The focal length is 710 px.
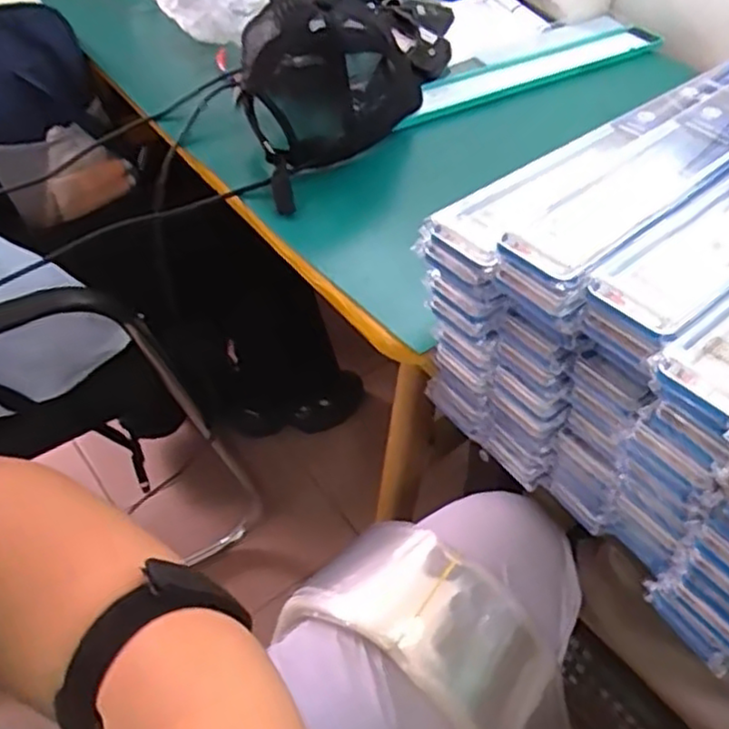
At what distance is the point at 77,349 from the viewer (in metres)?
0.95

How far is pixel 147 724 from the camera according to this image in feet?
0.74

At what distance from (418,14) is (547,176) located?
0.51m

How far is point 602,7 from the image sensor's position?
3.277 feet

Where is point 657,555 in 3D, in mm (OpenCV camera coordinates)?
(197, 127, 456)

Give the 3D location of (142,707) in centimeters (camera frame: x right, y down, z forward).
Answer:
(-6.7, 10.6, 23.1)

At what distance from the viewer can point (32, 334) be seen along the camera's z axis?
2.891ft

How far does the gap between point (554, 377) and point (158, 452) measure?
1.08 meters

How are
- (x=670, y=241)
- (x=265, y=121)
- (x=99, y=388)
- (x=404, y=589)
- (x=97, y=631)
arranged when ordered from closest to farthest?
(x=97, y=631)
(x=670, y=241)
(x=404, y=589)
(x=265, y=121)
(x=99, y=388)

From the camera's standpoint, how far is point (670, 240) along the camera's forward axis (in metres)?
0.41

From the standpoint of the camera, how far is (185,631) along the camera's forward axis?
25.4 cm

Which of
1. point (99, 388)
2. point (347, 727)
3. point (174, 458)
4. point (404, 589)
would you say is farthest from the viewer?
point (174, 458)

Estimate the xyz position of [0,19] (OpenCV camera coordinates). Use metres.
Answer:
(-0.449, -0.432, 0.935)

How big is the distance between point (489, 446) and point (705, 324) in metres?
0.23

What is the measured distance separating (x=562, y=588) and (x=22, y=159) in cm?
84.7

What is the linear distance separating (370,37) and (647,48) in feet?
1.30

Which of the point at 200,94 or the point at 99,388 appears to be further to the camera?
the point at 99,388

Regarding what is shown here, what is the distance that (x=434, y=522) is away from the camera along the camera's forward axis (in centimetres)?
60.3

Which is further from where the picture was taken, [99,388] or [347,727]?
[99,388]

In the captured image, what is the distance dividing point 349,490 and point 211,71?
2.357 ft

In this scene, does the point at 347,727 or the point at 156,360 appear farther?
the point at 156,360

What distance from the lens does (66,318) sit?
2.968 ft

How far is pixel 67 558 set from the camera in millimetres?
293
